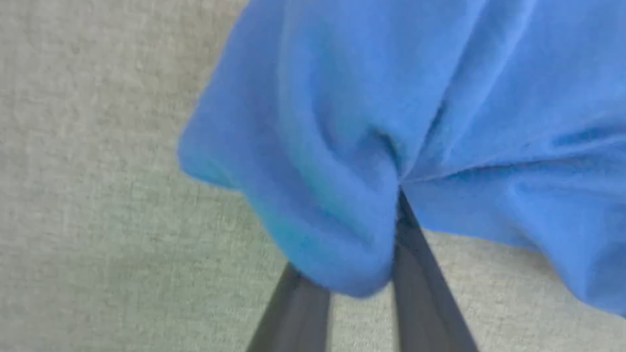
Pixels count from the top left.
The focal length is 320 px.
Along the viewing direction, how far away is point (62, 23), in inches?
4.0

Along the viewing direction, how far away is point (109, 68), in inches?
4.1

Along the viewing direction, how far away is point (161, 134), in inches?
4.3

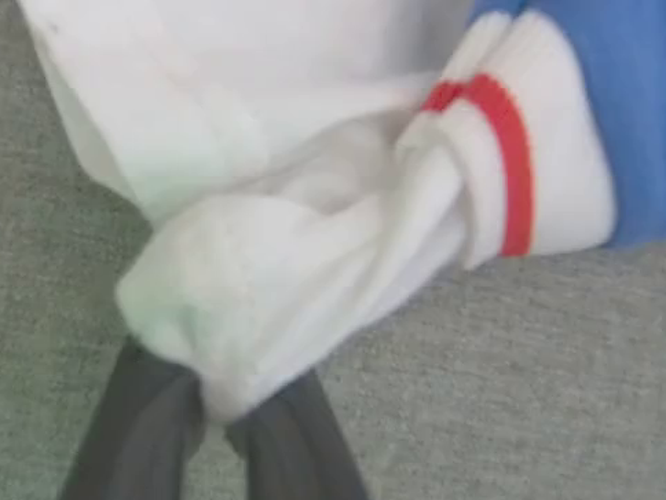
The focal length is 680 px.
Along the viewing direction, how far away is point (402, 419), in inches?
4.7

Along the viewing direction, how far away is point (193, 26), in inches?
3.7

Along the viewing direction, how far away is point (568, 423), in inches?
5.1

